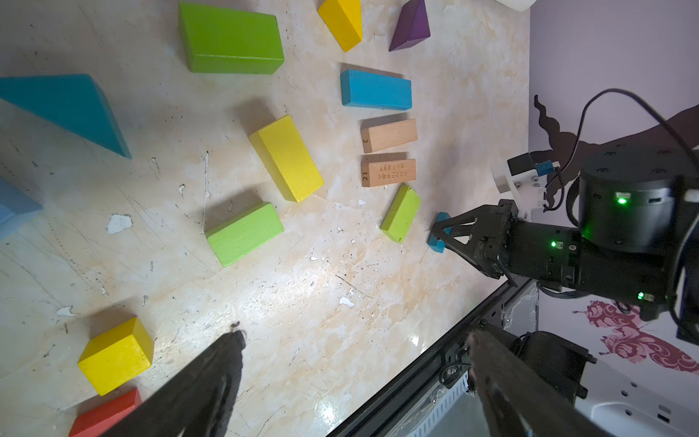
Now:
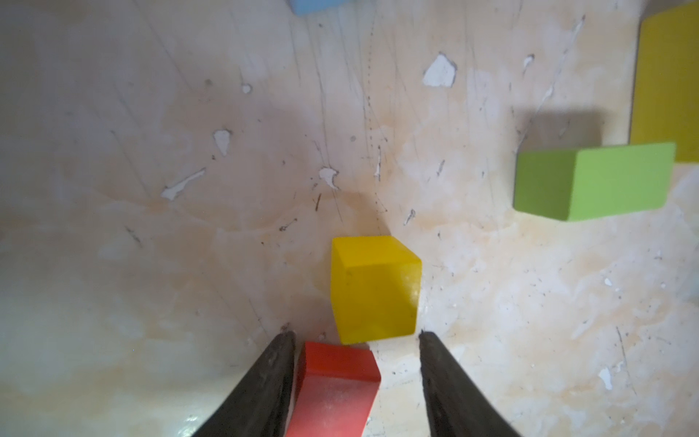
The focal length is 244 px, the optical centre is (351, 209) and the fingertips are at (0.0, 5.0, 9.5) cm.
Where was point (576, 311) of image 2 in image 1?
[302, 282]
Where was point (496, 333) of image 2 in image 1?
[251, 321]
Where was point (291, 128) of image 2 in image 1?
[19, 303]
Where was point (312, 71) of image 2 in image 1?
[16, 268]
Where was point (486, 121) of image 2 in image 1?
[170, 229]
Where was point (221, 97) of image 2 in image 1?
out of view
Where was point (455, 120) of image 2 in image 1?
[146, 239]
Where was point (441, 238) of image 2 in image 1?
[176, 298]
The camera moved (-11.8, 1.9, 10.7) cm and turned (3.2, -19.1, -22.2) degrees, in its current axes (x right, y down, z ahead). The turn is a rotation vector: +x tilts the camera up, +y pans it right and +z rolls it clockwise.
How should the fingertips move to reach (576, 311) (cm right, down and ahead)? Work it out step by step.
Same point in image 1: (302, 282)
Lens distortion: small
Without the rotation = (302, 282) rotated by (-3.2, 19.1, 22.2) degrees = (356, 286)
Shift in x = 356 − 576 = -220 px
Pixels from centre = 356 − 351 = 5 px
Depth = (focal length × move right − pixels from centre × move ahead) ÷ shift = (244 × (-11.8) − 5 × 10.7) ÷ (-220) = (-2879.2 − 53.5) ÷ (-220) = -2932.7 ÷ (-220) = 13.3 cm
Right of the camera ≈ 12.3 cm
Down from the camera ≈ 5.2 cm
From the fingertips = (right, down, depth) − fingertips = (12.3, 5.2, 13.3) − (0.0, 5.0, 9.5) = (12.3, 0.2, 3.8) cm
Between the fingers? no
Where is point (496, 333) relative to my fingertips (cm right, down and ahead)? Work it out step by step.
Same point in image 1: (251, 321)
Lens distortion: small
Without the rotation = (251, 321) rotated by (-3.2, 19.1, 22.2) degrees = (301, 298)
Shift in x = 301 − 496 = -195 px
Pixels from centre = 301 − 351 = -50 px
Depth = (focal length × move right − pixels from centre × move ahead) ÷ shift = (244 × (-11.8) − (-50) × 10.7) ÷ (-195) = (-2879.2 − (-535)) ÷ (-195) = -2344.2 ÷ (-195) = 12.0 cm
Right of the camera ≈ 7.1 cm
Down from the camera ≈ 5.7 cm
From the fingertips = (right, down, depth) − fingertips = (7.1, 5.7, 12.0) − (0.0, 5.0, 9.5) = (7.1, 0.7, 2.5) cm
Between the fingers? no
